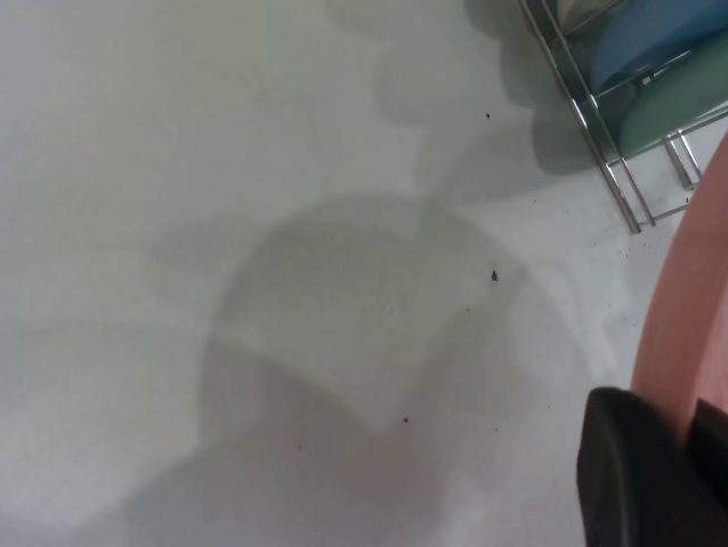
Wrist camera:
The scene depth at the point at <167, 177> is 211 mm.
From where the picture was taken, the point at <59, 238> is about 187 mm away.
Between the point at <437, 387> and the point at <636, 419>, the object deeper in the scene is the point at <437, 387>.
Straight-line distance, the point at <636, 419> to the point at <218, 306>: 132 mm.
By my estimate, the point at <3, 279> is 176 mm from the camera.
